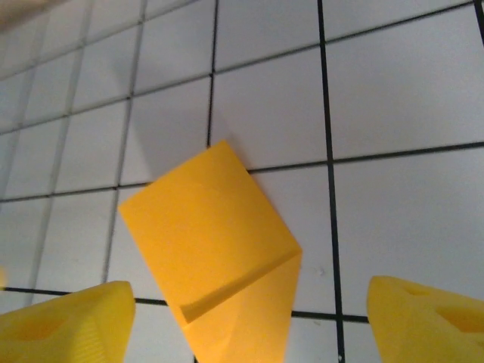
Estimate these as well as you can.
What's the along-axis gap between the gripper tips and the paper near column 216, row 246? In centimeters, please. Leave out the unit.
10.1
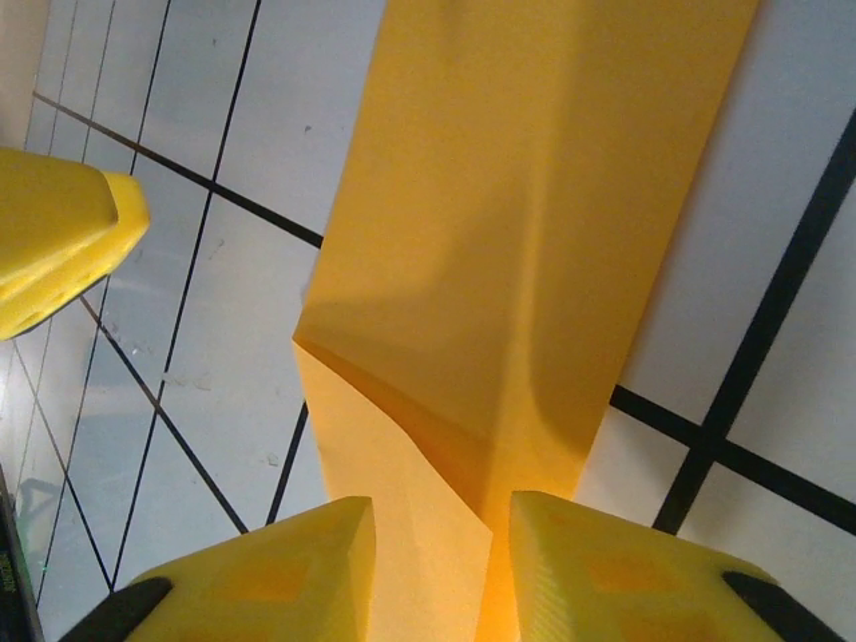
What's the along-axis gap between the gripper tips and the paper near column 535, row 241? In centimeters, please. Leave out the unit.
3.7
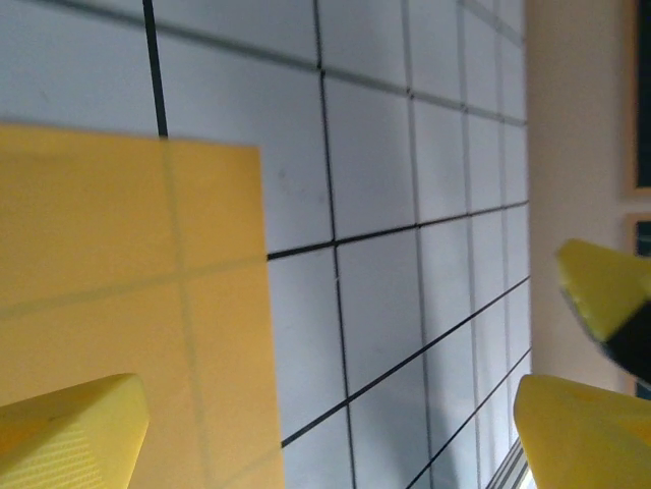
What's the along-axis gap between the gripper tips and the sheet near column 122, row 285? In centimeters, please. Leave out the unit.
5.9
